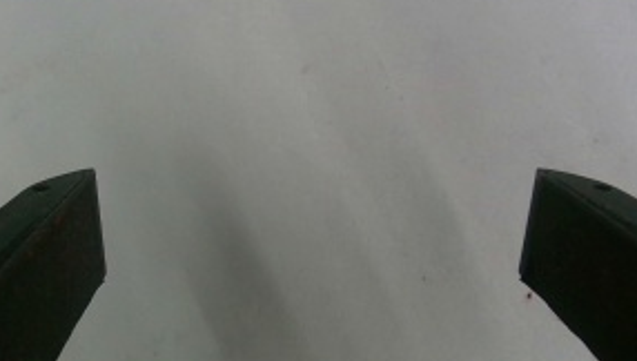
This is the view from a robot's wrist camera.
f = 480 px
Between the spot at pixel (620, 286) and the spot at pixel (502, 14), the one more in the foreground is the spot at pixel (620, 286).
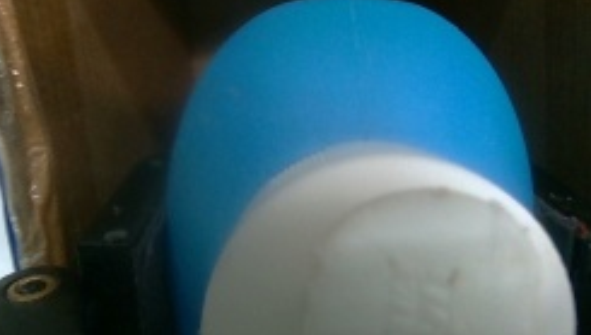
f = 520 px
Between the spot at pixel (382, 208) and the spot at pixel (85, 213), the one more in the foreground is the spot at pixel (382, 208).
